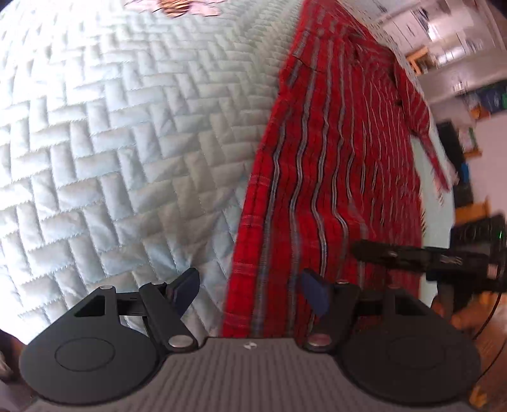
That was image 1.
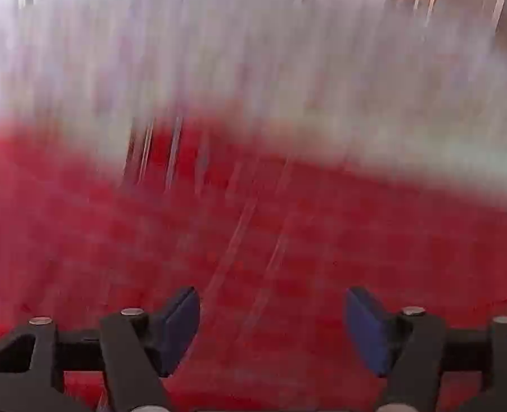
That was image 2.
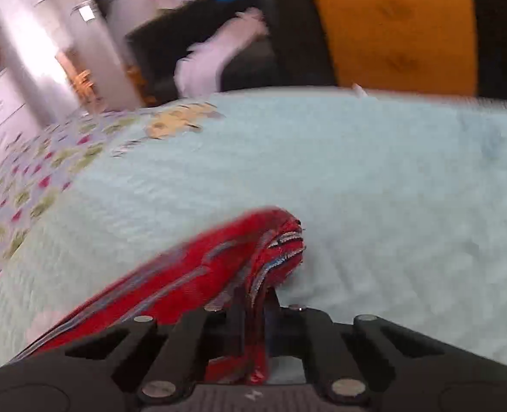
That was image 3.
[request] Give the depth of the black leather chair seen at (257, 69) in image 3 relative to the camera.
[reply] 0.879 m.
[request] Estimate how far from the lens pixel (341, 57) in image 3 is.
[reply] 0.851 m, roughly.
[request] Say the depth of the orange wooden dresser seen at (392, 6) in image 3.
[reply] Somewhere near 0.659 m.
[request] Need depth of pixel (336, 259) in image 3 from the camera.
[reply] About 0.159 m from the camera.
